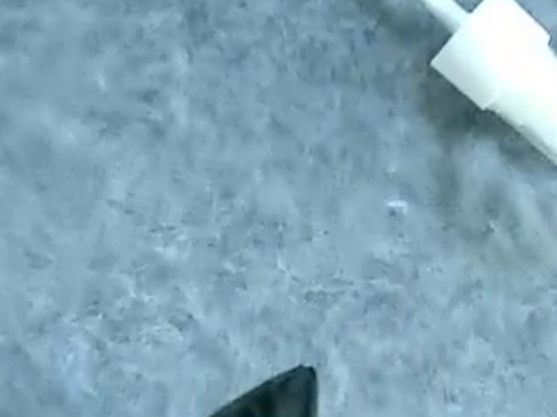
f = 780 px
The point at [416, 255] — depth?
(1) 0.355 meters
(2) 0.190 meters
(2) 0.190 meters
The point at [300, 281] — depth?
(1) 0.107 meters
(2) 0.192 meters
(2) 0.192 meters
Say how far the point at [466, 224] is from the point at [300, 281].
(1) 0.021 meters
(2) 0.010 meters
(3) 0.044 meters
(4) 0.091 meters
(3) 0.044 meters
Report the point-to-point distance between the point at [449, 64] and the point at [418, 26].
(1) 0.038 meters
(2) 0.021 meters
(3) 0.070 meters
(2) 0.021 meters
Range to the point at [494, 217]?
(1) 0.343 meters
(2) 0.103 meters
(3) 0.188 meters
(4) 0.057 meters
(3) 0.188 meters
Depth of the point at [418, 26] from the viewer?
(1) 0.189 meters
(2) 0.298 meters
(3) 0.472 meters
(1) 0.189 meters
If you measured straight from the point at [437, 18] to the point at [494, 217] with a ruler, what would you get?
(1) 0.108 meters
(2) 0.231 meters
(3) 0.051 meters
(3) 0.051 meters
